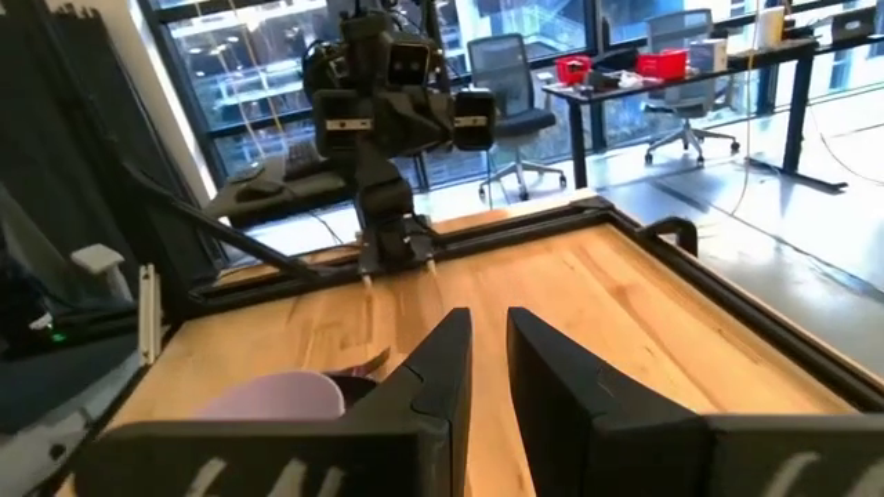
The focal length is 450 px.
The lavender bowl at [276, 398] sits 409 millimeters from the camera.
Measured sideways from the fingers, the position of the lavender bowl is 171 millimeters left.
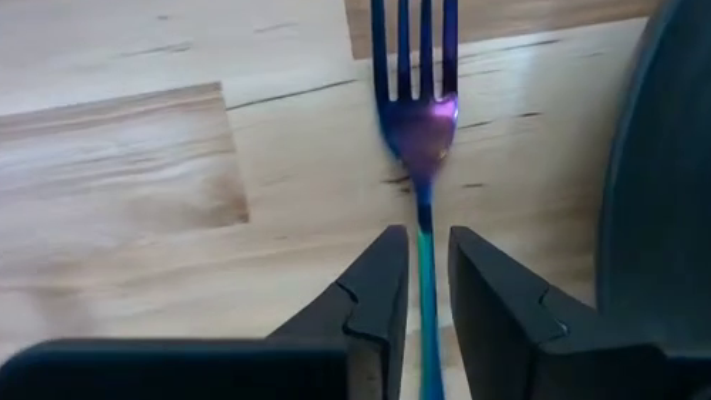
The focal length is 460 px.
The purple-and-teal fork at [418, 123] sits 138 millimeters from the camera.
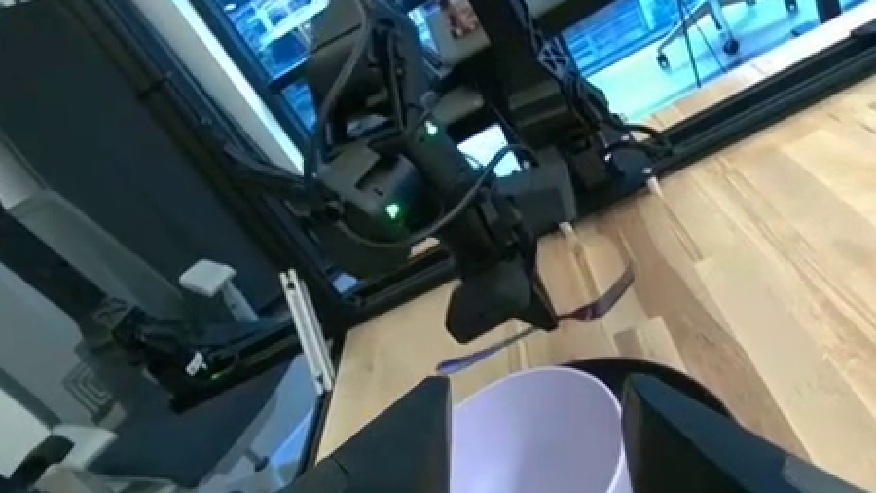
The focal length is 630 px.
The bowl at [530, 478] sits 435 millimeters from the camera.
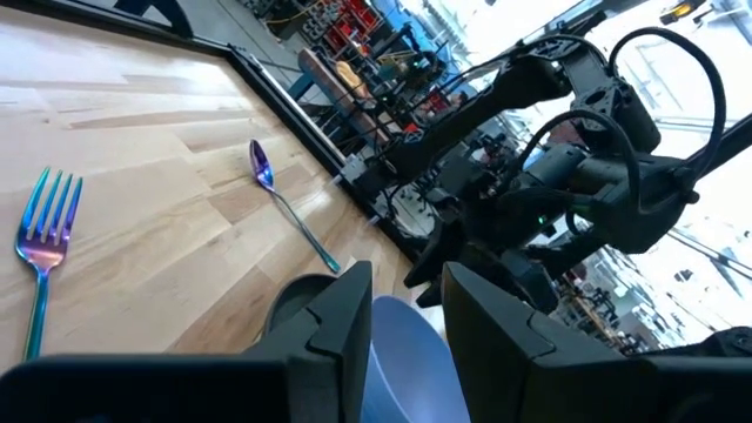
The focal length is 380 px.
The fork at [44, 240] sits 228 millimeters from the camera.
